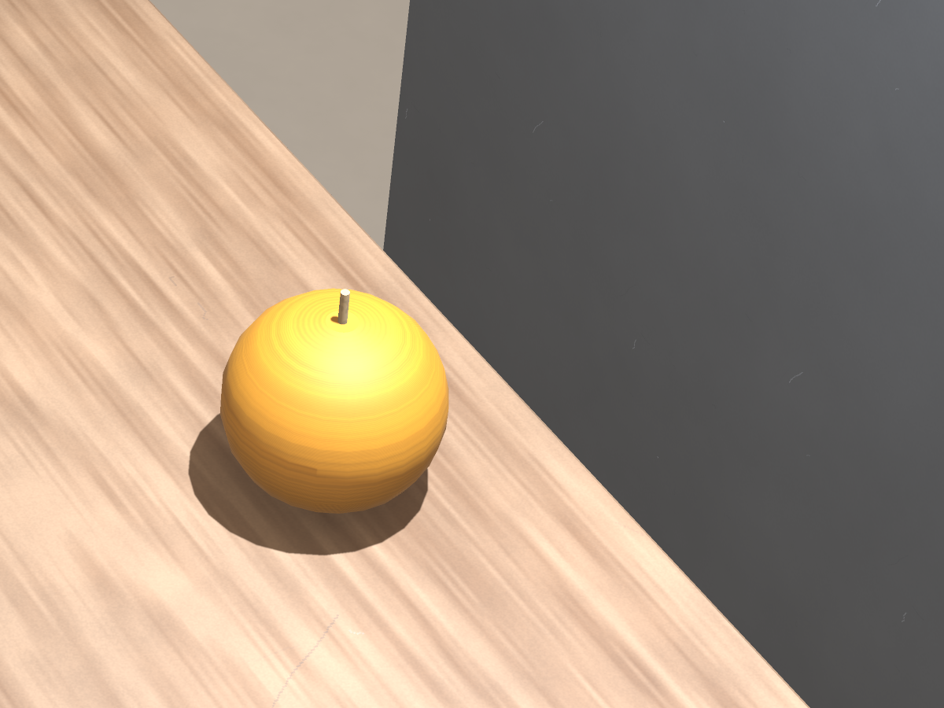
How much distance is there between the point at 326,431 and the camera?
77.6 centimetres

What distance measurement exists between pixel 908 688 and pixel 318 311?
30.5 centimetres

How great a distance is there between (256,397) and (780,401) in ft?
0.913

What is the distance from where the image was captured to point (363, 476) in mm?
784

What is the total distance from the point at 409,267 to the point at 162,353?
1.168 feet

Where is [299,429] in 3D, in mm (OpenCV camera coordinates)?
(-45, 20, 777)

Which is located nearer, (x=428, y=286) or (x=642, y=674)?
(x=642, y=674)

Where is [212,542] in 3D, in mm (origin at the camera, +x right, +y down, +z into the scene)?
(-70, 50, 801)

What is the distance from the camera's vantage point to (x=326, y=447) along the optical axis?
777 millimetres

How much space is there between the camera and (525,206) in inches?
43.77

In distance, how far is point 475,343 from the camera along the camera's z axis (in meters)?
1.177

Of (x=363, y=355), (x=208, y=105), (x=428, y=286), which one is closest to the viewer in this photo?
(x=363, y=355)

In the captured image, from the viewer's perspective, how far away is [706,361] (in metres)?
1.040

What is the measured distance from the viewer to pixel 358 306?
794mm

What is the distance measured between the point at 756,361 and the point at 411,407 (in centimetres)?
25.7

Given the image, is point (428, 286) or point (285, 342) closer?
point (285, 342)

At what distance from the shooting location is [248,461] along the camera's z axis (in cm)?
79.2

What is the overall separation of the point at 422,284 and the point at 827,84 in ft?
0.990

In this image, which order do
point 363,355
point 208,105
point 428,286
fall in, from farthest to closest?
point 428,286
point 208,105
point 363,355

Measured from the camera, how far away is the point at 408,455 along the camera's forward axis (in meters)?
0.787

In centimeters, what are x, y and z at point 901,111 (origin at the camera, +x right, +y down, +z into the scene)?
(13.0, -7.4, 90.7)

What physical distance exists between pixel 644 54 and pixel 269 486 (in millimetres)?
283

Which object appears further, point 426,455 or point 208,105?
point 208,105
